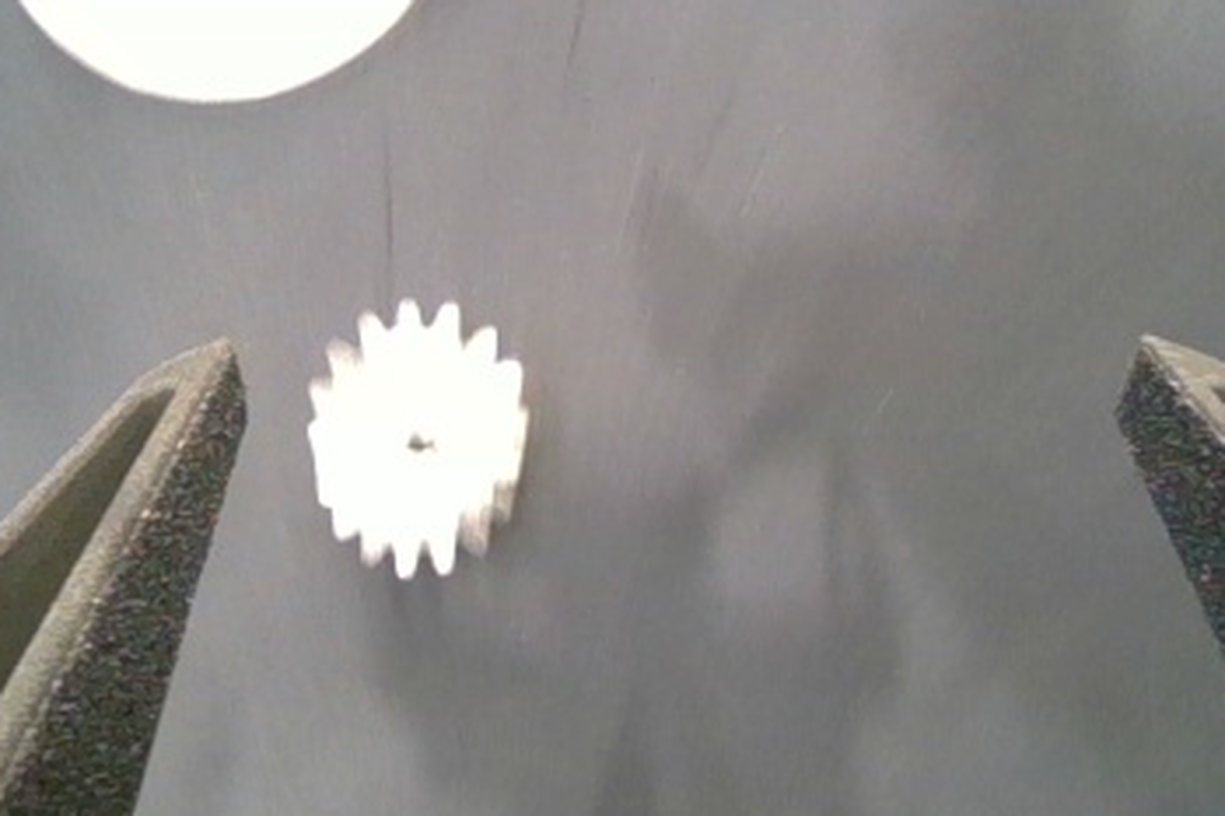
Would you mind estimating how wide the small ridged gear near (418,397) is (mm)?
Approximately 53 mm.
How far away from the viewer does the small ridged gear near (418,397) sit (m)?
Approximately 0.281 m.
